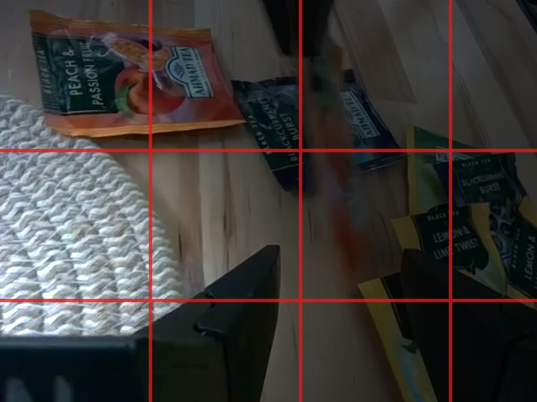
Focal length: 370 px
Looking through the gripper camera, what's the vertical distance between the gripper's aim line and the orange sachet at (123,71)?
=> Approximately 5.5 cm up.
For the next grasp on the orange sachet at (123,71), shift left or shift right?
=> Hmm, left.
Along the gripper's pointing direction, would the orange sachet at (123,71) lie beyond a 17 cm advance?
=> No.
